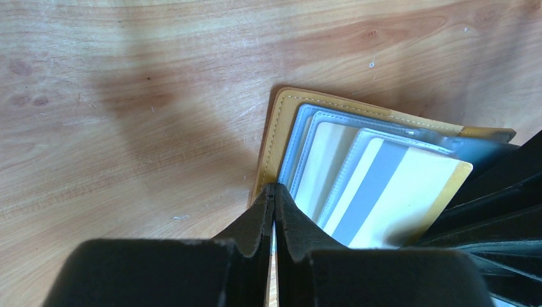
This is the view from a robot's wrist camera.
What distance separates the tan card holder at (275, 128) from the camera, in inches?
5.3 inches
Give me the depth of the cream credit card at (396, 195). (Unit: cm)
13.9 centimeters
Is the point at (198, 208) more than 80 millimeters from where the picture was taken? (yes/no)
yes
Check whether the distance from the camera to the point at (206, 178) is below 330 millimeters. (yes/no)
yes
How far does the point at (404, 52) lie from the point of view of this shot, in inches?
5.9 inches
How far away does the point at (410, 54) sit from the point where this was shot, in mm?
152 millimeters
